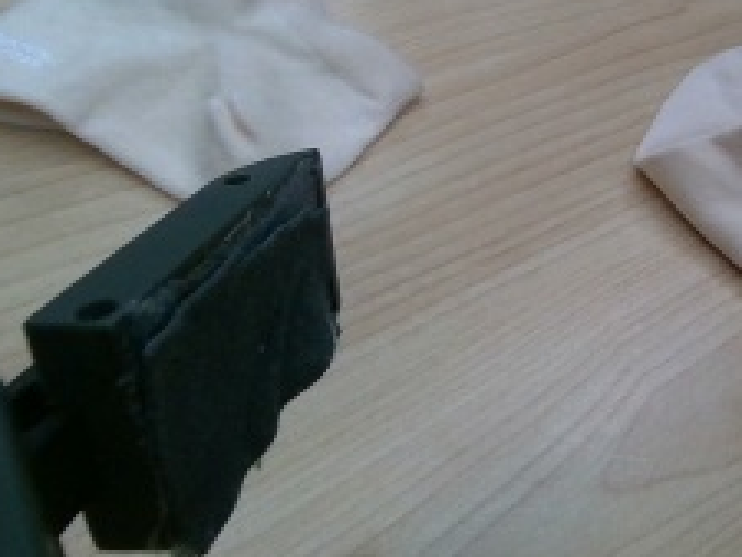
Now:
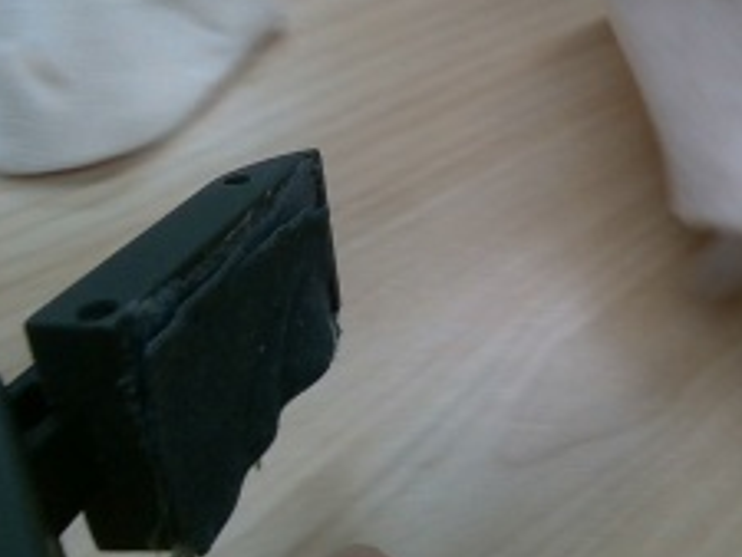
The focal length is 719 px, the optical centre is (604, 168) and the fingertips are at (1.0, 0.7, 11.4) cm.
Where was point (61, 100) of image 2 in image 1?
[252, 149]
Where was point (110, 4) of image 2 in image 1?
[289, 71]
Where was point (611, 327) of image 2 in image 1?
[704, 377]
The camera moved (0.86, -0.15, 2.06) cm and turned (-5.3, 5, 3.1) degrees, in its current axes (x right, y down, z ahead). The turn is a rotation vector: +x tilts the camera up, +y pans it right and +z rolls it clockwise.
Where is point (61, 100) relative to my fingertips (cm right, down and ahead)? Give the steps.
In image 1: (252, 149)
Lens distortion: small
Corrected for the turn = (252, 149) rotated by (5.3, -5, -3.1) degrees = (166, 101)
Shift in x = 166 - 61 = 105 px
Pixels from centre = 166 - 604 = -438 px
Depth = (focal length · move right - pixels from centre · move ahead) / shift = (719 · 0.86 - (-438) · 2.06) / 105 = (618.34 - (-902.28)) / 105 = 1520.62 / 105 = 14.5 cm
Right of the camera ≈ -11.1 cm
Down from the camera ≈ -1.4 cm
Offset = (right, down, depth) - fingertips = (-11.1, -1.4, 14.5) - (1.0, 0.7, 11.4) = (-12.1, -2.1, 3.1) cm
If I closed now, would that point be between the fingertips? no
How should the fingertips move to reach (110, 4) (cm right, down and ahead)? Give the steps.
In image 1: (289, 71)
Lens distortion: small
Corrected for the turn = (289, 71) rotated by (5.3, -5, -3.1) degrees = (198, 16)
Shift in x = 198 - 110 = 88 px
Pixels from centre = 198 - 604 = -406 px
Depth = (focal length · move right - pixels from centre · move ahead) / shift = (719 · 0.86 - (-406) · 2.06) / 88 = (618.34 - (-836.36)) / 88 = 1454.7 / 88 = 16.5 cm
Right of the camera ≈ -11.5 cm
Down from the camera ≈ -3.8 cm
Offset = (right, down, depth) - fingertips = (-11.5, -3.8, 16.5) - (1.0, 0.7, 11.4) = (-12.5, -4.5, 5.1) cm
If I closed now, would that point be between the fingertips? no
